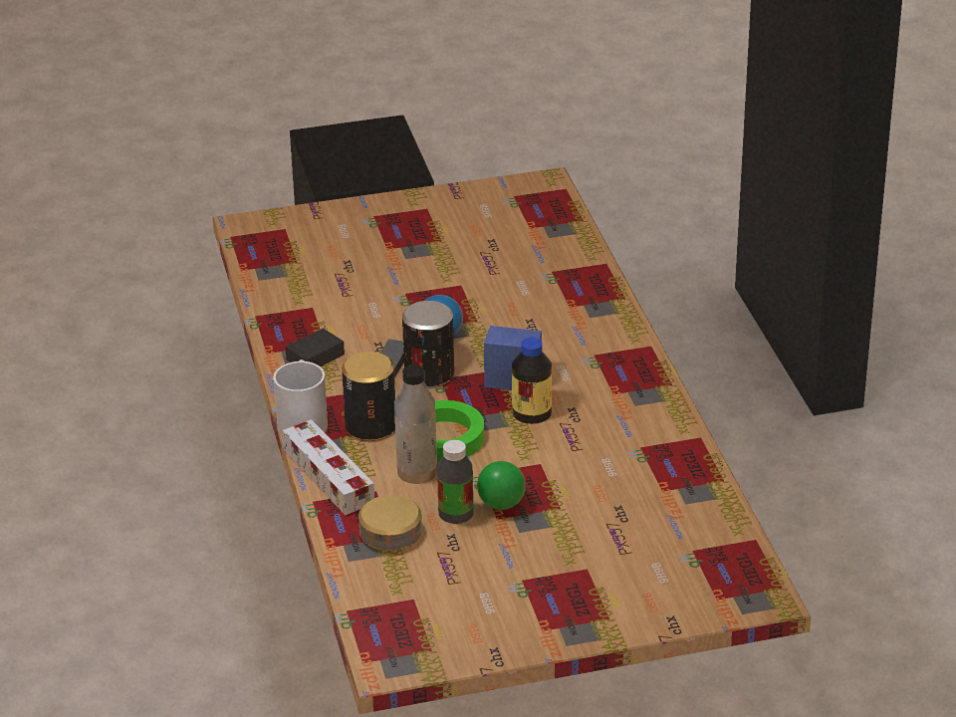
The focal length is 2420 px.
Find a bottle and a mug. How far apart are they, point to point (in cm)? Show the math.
Bottle: at (415, 428), depth ≈ 331.4 cm
Mug: at (300, 394), depth ≈ 340.7 cm
Offset across the image ≈ 17.1 cm
Depth offset = 340.7 - 331.4 = 9.3 cm
Distance = √(offset across the image² + depth offset²) = √(17.1² + 9.3²) = 19.5 cm
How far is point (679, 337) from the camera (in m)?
4.933
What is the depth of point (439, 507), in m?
3.298
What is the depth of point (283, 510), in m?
4.491
